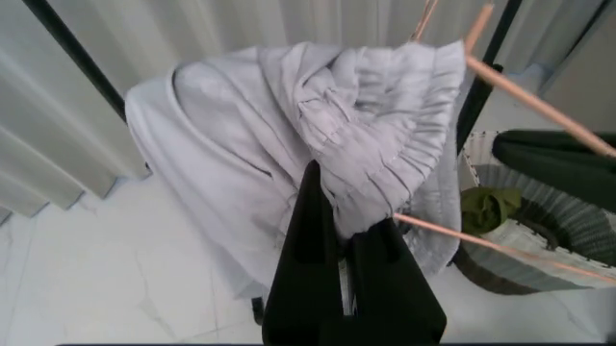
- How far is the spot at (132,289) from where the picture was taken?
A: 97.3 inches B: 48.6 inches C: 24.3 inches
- B
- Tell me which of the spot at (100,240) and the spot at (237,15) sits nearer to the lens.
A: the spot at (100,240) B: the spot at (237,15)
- B
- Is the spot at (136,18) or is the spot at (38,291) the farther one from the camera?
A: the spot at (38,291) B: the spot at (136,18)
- A
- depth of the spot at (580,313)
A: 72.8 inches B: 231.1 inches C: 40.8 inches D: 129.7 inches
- C
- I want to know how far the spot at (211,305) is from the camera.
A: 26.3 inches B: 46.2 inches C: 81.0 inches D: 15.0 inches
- B
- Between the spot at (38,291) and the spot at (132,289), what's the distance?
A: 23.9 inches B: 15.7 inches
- B
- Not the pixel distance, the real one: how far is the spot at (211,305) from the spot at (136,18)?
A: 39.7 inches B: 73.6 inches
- A
